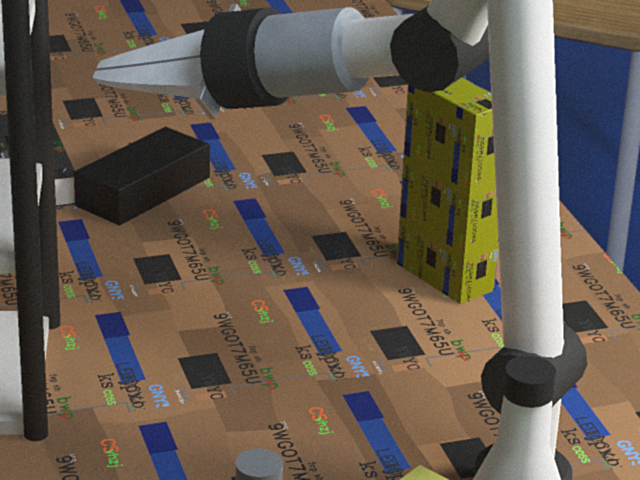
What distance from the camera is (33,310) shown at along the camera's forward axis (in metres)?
1.37

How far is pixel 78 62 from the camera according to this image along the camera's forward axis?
6.643 ft

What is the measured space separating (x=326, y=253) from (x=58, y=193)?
0.846 feet

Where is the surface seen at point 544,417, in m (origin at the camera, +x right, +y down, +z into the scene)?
(0.133, 0.105, 1.125)

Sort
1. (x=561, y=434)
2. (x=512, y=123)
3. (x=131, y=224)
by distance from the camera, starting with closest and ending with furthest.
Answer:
(x=512, y=123) → (x=561, y=434) → (x=131, y=224)

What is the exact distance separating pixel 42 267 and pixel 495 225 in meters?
0.38

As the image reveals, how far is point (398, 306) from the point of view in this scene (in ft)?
5.31

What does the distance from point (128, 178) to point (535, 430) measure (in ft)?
2.26

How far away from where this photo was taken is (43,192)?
4.930 feet

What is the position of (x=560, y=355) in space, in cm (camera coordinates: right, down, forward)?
(16.6, 8.0, 131.1)

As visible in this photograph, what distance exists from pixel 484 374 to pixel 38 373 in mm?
334

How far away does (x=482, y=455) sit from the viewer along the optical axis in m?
1.38

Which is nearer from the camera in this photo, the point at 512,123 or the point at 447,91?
the point at 512,123

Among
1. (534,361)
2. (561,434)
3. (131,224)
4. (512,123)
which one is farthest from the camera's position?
(131,224)

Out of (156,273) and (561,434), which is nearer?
(561,434)

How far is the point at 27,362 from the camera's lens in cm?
139.6

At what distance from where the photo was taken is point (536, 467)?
1.14 metres

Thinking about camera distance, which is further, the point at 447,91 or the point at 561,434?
the point at 447,91

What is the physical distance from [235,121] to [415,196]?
34.2 centimetres

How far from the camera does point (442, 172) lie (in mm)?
1589

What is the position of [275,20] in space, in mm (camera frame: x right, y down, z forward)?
(-32, -156, 1346)

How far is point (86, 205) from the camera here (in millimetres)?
1738

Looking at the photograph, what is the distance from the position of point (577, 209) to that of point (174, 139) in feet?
5.01
